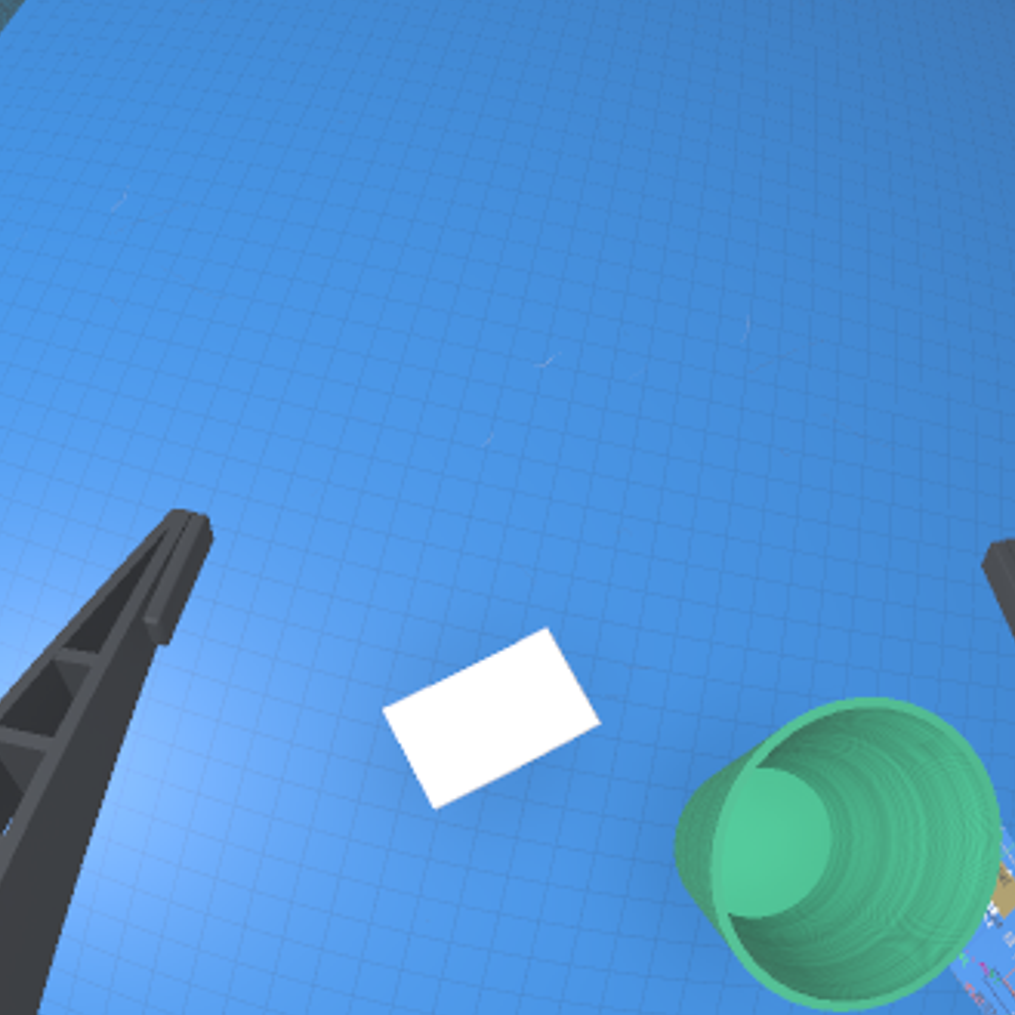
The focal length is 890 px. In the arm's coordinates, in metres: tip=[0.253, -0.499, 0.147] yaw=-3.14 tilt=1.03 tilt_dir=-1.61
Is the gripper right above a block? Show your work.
Block: at (492, 717)
Going straight down, the gripper lands at: (516, 691)
Gap right in the picture: about -0.007 m
Gap up in the picture: about -0.008 m
Picture right, in the arm's axes = (cos(yaw), sin(yaw)) = (cos(-3.14), sin(-3.14)) = (-1.000, -0.002)
Picture up, in the arm's axes = (-sin(yaw), cos(yaw)) = (0.002, -1.000)
Move = gap right * picture right + gap up * picture up = -0.007 * (-1.000, -0.002) + (-0.008) * (0.002, -1.000) = (0.007, 0.008) m
Target = tip + move = (0.253, -0.499) + (0.007, 0.008) = (0.260, -0.491) m
Length of the move = sqrt(0.007^2 + 0.008^2) = 0.011 m
Lined up (within 0.02 m)? 0.011 < 0.02, so yes
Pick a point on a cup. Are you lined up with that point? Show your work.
Cup: at (846, 853)
Going straight down, the gripper lands at: (516, 691)
Gap right in the picture: about 0.125 m
Gap up in the picture: about -0.055 m
Picture right, in the arm's axes = (cos(yaw), sin(yaw)) = (cos(-3.14), sin(-3.14)) = (-1.000, -0.002)
Picture up, in the arm's axes = (-sin(yaw), cos(yaw)) = (0.002, -1.000)
Move = gap right * picture right + gap up * picture up = 0.125 * (-1.000, -0.002) + (-0.055) * (0.002, -1.000) = (-0.125, 0.055) m
Target = tip + move = (0.253, -0.499) + (-0.125, 0.055) = (0.128, -0.444) m
Length of the move = sqrt((-0.125)^2 + 0.055^2) = 0.137 m
Lined up (within 0.02 m)? 0.137 >= 0.02, so no
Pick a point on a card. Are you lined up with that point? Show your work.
Card: at (1013, 942)
Going straight down, the gripper lands at: (516, 691)
Gap right in the picture: about 0.211 m
Gap up in the picture: about -0.103 m
Picture right, in the arm's axes = (cos(yaw), sin(yaw)) = (cos(-3.14), sin(-3.14)) = (-1.000, -0.002)
Picture up, in the arm's axes = (-sin(yaw), cos(yaw)) = (0.002, -1.000)
Move = gap right * picture right + gap up * picture up = 0.211 * (-1.000, -0.002) + (-0.103) * (0.002, -1.000) = (-0.211, 0.103) m
Target = tip + move = (0.253, -0.499) + (-0.211, 0.103) = (0.042, -0.396) m
Length of the move = sqrt((-0.211)^2 + 0.103^2) = 0.235 m
Lined up (within 0.02 m)? 0.235 >= 0.02, so no
